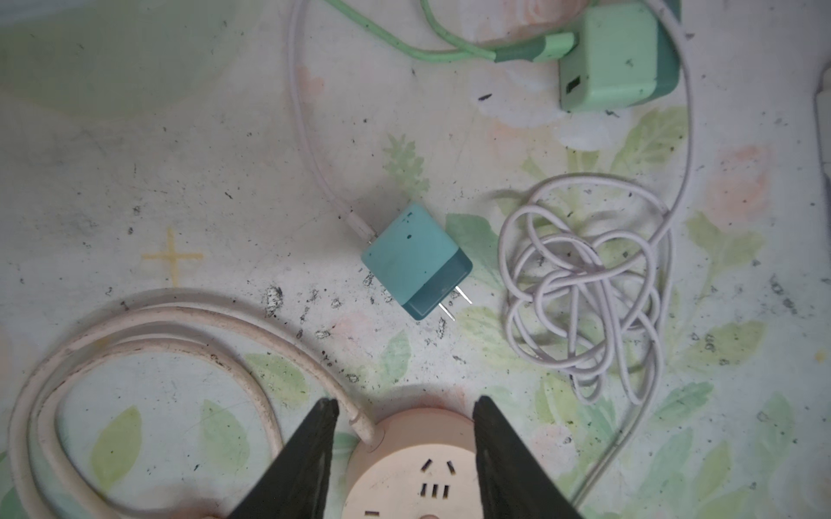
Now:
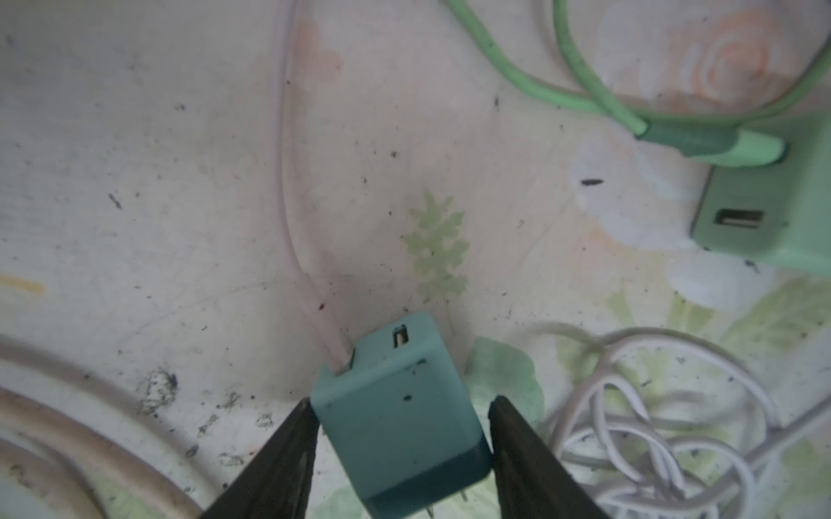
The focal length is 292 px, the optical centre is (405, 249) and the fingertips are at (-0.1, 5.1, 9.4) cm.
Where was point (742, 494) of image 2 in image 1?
[648, 259]
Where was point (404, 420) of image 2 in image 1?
[412, 250]
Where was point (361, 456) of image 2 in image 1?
[395, 278]
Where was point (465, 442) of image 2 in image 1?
[449, 252]
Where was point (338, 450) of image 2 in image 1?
[381, 280]
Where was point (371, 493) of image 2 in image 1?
[407, 299]
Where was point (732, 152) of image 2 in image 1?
[546, 50]
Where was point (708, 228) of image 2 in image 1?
[566, 99]
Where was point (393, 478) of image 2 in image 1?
[416, 286]
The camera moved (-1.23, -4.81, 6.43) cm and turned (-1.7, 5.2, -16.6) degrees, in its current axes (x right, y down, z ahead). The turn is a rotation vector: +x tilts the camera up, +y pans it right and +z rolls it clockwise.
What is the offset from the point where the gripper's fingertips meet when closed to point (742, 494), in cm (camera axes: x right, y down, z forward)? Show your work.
In image 1: (648, 259)
Lens distortion: small, but non-square pixels can throw off triangulation
Depth by eye ≈ 10.8 cm
Right of the camera ≈ 12.5 cm
Down from the camera ≈ 8.4 cm
From the fingertips = (right, down, depth) - fingertips = (12.5, 8.4, 10.8) - (-0.1, 5.1, 9.4) = (12.6, 3.3, 1.4) cm
Between the fingers? no
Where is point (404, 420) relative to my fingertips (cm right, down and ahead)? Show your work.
In image 1: (412, 250)
Lens distortion: small
Without the rotation = (412, 250) rotated by (1.7, -5.2, 16.6) degrees = (387, 240)
Disparity in y = 240 - 420 = -180 px
Pixels from centre = 240 - 249 = -9 px
Depth = (focal length × move down - pixels from centre × move ahead) / disparity = (292 × (-4.81) - (-9) × 6.43) / (-180) = (-1404.52 - (-57.87)) / (-180) = -1346.65 / (-180) = 7.5 cm
Right of the camera ≈ 0.0 cm
Down from the camera ≈ 4.1 cm
From the fingertips = (right, down, depth) - fingertips = (0.0, 4.1, 7.5) - (-0.1, 5.1, 9.4) = (0.1, -1.0, -1.9) cm
Between the fingers? maybe
